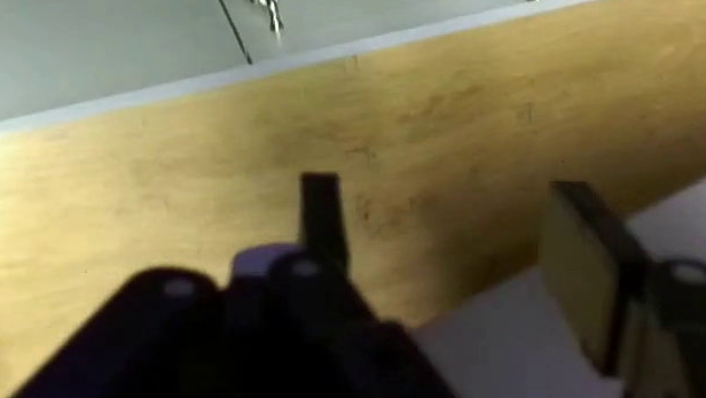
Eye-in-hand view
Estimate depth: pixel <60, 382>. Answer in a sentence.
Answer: Pixel <60, 382> is at a depth of 9.6 cm.
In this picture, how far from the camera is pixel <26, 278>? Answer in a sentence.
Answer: The z-distance from the camera to pixel <26, 278> is 59.2 cm.
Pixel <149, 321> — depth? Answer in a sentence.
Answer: The range from the camera to pixel <149, 321> is 10.9 cm.
